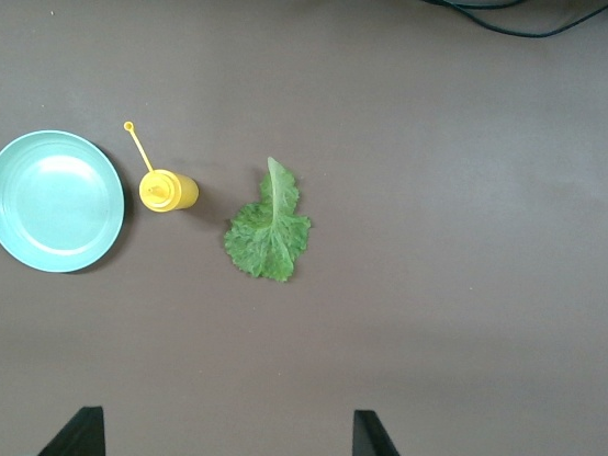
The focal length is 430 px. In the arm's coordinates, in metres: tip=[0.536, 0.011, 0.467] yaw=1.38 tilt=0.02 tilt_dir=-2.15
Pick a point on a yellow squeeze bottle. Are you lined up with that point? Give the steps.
Yellow squeeze bottle: pixel (166, 191)
Going straight down, the gripper lands at: (256, 271)
Gap right in the image ≈ -0.094 m
Gap up in the image ≈ 0.109 m
Image right, in the arm's axes = (cos(yaw), sin(yaw)) = (cos(1.38), sin(1.38)) = (0.190, 0.982)
Image up, in the arm's axes = (-sin(yaw), cos(yaw)) = (-0.982, 0.190)
Move = gap right * image right + gap up * image up = -0.094 * (0.190, 0.982) + 0.109 * (-0.982, 0.190) = (-0.125, -0.072) m
New position = tip + move = (0.536, 0.011) + (-0.125, -0.072) = (0.411, -0.061) m
Length of the move = sqrt((-0.125)^2 + (-0.072)^2) = 0.144 m
Lined up (within 0.02 m)? 0.144 >= 0.02, so no
